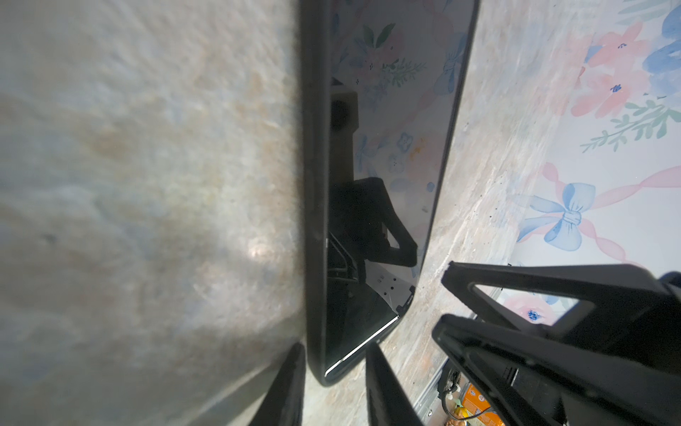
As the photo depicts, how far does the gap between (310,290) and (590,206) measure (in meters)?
0.691

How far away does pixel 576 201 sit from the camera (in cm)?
51.6

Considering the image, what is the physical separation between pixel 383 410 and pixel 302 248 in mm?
48

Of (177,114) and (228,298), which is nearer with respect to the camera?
(177,114)

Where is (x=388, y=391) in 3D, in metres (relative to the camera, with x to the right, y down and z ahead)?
(0.015, 0.046, 0.067)

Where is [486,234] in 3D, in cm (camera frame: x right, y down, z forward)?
(18.2, 1.8, 28.5)

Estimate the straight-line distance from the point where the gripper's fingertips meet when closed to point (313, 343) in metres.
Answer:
0.009

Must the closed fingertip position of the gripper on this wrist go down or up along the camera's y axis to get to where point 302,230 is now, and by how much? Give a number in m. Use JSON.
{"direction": "up", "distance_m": 0.047}

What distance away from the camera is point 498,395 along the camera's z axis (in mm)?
98

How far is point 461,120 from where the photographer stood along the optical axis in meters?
0.138

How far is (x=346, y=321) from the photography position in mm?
98

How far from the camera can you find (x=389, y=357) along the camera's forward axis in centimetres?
17.7

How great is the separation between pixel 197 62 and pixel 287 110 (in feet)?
0.069

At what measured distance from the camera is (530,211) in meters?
0.575

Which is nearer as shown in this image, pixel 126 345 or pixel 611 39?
pixel 126 345

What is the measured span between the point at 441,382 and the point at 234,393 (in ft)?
1.323

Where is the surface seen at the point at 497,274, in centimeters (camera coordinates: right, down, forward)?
(8.1, 2.6, 11.7)

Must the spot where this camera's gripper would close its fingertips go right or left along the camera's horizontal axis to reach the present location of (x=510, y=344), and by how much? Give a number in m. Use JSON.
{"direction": "right", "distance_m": 0.066}

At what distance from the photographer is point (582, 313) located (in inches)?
4.37

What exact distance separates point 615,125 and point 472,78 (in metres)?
0.576

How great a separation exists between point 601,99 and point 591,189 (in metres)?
0.165

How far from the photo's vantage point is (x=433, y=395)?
0.375 metres

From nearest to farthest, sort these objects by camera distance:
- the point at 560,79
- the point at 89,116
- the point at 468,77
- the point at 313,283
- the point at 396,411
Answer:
the point at 89,116
the point at 396,411
the point at 313,283
the point at 468,77
the point at 560,79

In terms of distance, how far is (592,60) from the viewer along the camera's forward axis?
18.27 inches

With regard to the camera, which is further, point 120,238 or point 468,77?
point 468,77

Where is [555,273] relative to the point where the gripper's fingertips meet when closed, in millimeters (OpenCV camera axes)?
(102, -27, 15)

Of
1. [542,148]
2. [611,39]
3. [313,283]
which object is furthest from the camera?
[611,39]
